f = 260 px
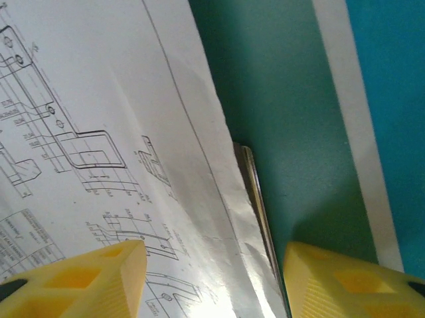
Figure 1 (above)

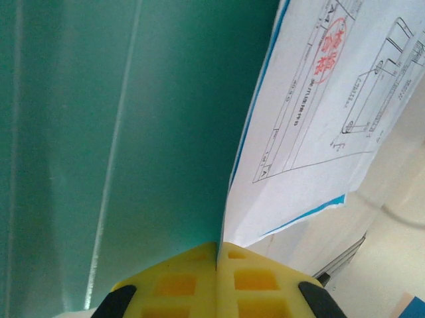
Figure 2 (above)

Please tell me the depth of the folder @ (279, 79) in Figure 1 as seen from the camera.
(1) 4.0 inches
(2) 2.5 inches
2

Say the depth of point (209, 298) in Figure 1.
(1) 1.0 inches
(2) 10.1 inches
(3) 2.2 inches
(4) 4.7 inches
4

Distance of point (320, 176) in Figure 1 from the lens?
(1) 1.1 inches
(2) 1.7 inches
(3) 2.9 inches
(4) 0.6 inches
3

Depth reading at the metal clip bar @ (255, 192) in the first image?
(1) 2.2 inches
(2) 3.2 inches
2

